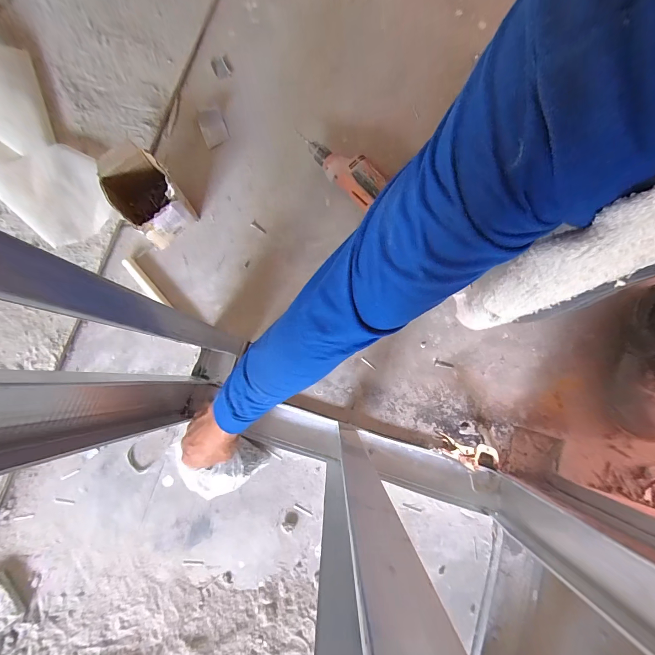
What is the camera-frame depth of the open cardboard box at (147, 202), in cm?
63.5
